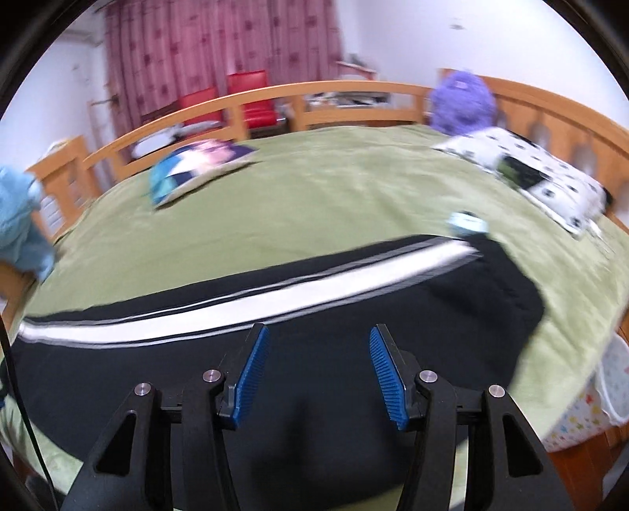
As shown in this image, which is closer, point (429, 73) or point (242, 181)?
point (242, 181)

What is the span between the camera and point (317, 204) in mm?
470

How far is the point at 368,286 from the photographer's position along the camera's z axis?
256 millimetres

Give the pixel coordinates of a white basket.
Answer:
(590, 400)

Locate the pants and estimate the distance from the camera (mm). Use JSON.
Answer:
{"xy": [274, 353], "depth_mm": 215}

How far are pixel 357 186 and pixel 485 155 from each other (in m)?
0.554

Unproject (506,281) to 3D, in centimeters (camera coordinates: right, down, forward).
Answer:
(19.9, 1.4, 20.0)

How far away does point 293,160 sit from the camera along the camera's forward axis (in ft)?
2.313

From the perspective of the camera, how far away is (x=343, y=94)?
1.629 m

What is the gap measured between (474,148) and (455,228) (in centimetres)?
58.7

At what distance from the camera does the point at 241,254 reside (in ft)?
1.220

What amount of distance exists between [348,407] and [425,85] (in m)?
1.782

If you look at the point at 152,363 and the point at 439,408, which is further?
the point at 152,363

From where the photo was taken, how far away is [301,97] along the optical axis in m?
0.884

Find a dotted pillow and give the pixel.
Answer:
[530,177]

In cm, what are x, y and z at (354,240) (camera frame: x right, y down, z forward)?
(5.5, -4.3, 37.3)

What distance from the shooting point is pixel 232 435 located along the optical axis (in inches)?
6.09

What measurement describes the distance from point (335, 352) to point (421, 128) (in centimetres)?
122.8

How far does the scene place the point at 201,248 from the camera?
393 mm

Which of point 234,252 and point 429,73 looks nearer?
point 234,252
